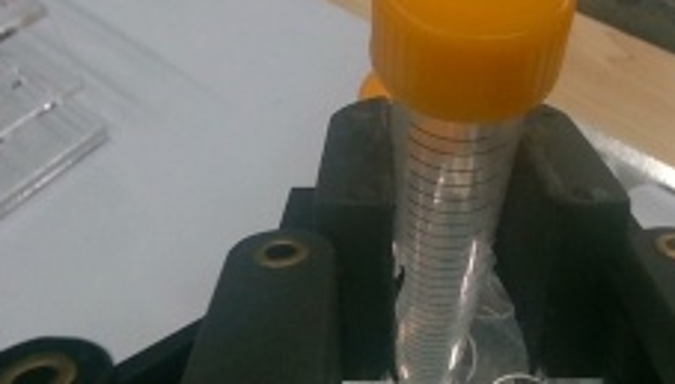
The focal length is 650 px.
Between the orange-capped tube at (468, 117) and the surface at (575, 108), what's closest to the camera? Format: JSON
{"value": "orange-capped tube at (468, 117)"}

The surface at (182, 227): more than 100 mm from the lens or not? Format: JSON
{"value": true}

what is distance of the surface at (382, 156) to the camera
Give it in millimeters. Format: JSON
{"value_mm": 84}

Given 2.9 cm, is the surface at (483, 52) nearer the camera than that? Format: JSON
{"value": false}

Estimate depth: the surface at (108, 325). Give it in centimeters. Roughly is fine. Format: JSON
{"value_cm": 24}

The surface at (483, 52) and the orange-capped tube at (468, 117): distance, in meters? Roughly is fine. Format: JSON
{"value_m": 0.01}

